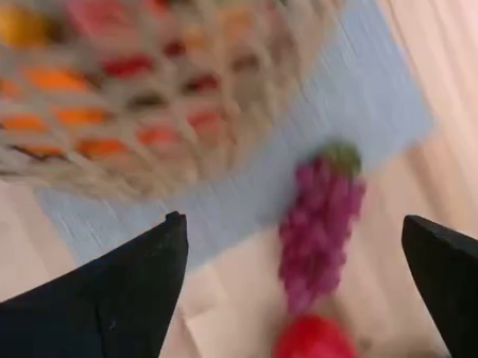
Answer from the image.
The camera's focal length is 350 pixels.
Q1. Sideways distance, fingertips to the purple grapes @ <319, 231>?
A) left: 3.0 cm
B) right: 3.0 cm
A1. B)

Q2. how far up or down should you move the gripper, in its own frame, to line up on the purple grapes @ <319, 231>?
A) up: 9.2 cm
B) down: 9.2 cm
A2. B)

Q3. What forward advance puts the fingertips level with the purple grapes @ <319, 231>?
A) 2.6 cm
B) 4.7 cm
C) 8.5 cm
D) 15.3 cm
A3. D)

